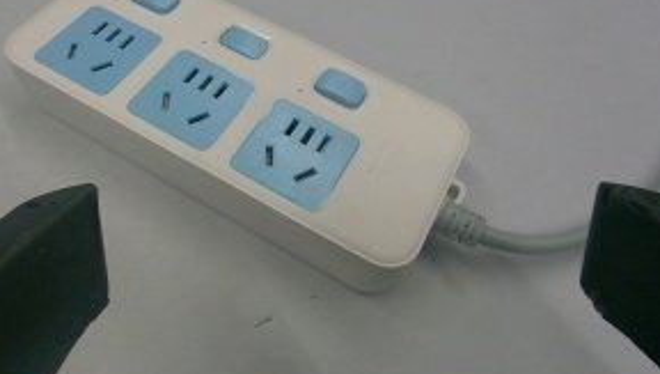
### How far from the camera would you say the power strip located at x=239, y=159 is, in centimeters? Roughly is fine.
Roughly 16 cm.

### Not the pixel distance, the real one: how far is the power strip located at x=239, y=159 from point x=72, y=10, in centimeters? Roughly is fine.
Roughly 9 cm.

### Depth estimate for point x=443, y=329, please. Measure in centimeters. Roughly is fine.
Roughly 17 cm.

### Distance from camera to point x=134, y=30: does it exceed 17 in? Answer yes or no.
No.

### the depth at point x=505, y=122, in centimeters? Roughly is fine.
Roughly 22 cm.

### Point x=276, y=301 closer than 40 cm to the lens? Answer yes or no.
Yes.

